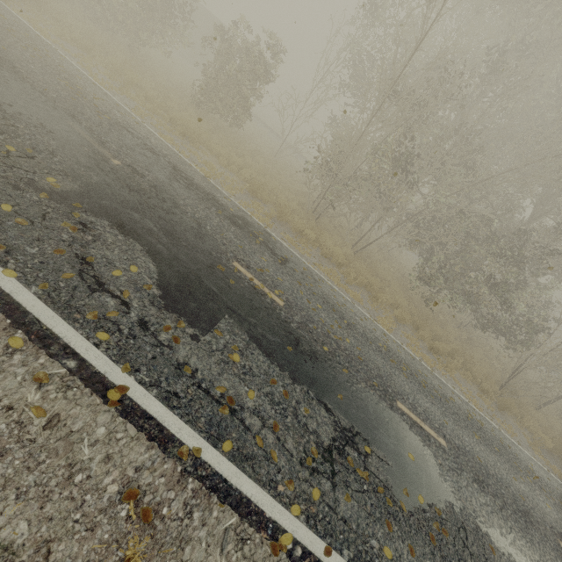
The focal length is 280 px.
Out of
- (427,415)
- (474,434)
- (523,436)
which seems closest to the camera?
(427,415)

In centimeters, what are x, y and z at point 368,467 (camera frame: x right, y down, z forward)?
(142, 304, 458)

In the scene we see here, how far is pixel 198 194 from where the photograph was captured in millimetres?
8055

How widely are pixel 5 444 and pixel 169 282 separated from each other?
2.77 meters

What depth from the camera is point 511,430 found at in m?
11.0

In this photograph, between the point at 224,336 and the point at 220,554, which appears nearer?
the point at 220,554

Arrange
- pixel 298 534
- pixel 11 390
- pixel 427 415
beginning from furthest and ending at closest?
pixel 427 415 → pixel 298 534 → pixel 11 390

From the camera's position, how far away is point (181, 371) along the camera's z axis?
12.4ft

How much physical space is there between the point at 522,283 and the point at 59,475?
18.6 metres

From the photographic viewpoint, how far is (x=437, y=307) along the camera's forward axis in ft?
61.3

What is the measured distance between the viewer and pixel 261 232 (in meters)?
9.11

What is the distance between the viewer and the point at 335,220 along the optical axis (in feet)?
63.0

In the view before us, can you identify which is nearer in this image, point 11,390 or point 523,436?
point 11,390

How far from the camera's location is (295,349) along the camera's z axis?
18.4 ft

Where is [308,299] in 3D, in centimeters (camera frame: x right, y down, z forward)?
(75, 49, 759)

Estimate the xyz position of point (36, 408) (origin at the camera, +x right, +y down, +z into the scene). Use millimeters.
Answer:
(-2364, 1235, 2717)

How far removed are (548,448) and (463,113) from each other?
1479 cm

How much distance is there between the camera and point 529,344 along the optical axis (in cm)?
1430

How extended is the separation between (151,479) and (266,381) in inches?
80.0

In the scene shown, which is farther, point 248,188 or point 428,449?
point 248,188

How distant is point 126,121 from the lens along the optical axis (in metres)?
8.70

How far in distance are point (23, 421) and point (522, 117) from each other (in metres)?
22.1

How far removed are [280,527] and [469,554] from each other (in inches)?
147
